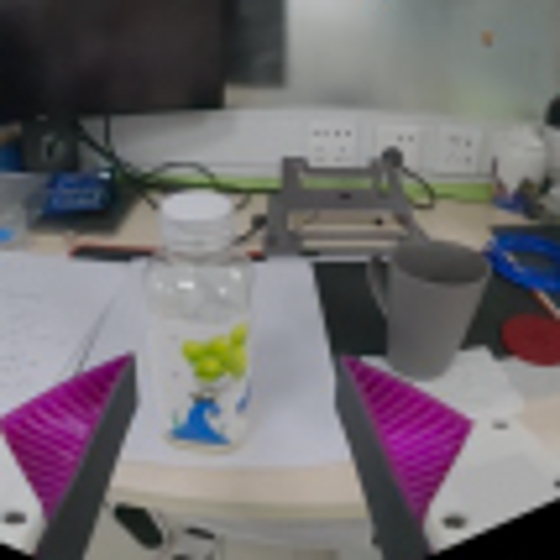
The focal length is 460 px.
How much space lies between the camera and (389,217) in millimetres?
673

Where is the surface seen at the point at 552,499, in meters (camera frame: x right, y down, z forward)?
(0.053, 0.046, 0.067)

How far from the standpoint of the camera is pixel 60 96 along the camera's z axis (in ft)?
1.894

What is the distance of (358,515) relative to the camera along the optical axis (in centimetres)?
28.5

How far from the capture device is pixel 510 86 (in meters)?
0.707

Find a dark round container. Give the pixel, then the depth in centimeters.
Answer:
[437,295], 32.6 centimeters

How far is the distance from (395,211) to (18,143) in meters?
0.643

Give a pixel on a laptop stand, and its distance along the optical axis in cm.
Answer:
(316, 191), 65.2 cm

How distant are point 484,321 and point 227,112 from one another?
50.4cm

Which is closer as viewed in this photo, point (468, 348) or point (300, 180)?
point (468, 348)

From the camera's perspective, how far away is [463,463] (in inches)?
3.49

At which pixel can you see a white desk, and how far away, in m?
[269, 484], 0.295 m

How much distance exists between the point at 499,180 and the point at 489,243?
0.493 ft

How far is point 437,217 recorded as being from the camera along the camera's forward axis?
705 mm

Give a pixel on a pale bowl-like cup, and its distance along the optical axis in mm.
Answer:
(201, 227), 232 mm

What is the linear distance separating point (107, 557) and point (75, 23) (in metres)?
1.203

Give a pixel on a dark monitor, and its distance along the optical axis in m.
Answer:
[60,18], 0.516 m

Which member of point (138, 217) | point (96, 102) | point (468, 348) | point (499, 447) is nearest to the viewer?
point (499, 447)

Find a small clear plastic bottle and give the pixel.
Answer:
[211,384]

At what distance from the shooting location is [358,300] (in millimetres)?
497

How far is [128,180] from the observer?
0.730m

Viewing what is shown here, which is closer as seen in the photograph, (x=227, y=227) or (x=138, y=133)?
(x=227, y=227)

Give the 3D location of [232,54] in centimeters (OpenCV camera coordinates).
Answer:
(-7.3, -36.2, 67.5)
